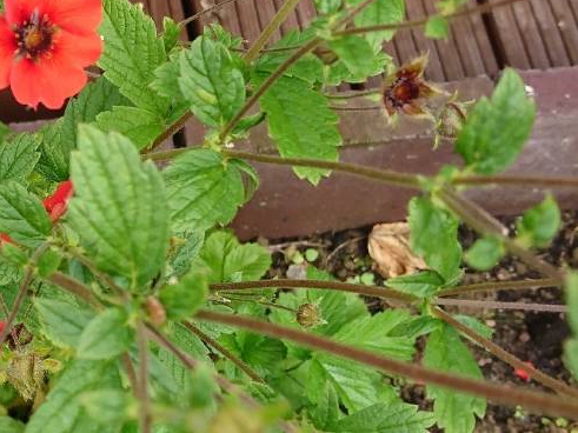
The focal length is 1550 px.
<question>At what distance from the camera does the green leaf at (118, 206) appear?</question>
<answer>29.9 cm.</answer>
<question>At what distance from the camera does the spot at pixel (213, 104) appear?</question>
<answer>35.0 cm.</answer>
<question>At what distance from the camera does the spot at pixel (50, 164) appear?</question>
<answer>41.0 cm.</answer>
